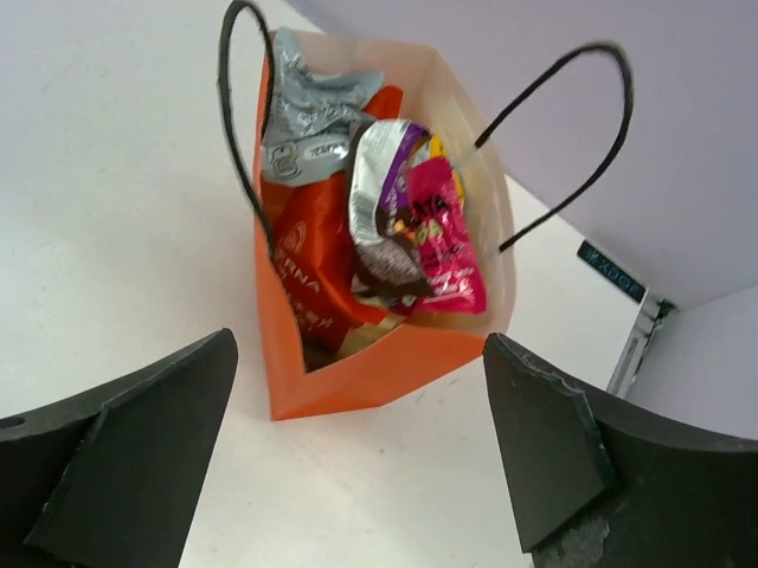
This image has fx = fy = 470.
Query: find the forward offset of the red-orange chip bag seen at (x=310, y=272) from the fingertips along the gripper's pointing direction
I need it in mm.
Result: 106 mm
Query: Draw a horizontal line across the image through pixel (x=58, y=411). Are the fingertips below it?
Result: no
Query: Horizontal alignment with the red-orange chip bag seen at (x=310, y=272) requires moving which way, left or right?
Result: left
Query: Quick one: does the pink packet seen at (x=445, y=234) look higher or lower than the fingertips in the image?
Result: higher
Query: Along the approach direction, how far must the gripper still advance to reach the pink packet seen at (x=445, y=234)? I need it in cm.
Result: 12.3 cm
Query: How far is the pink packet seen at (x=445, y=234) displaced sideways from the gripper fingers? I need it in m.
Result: right by 0.046 m
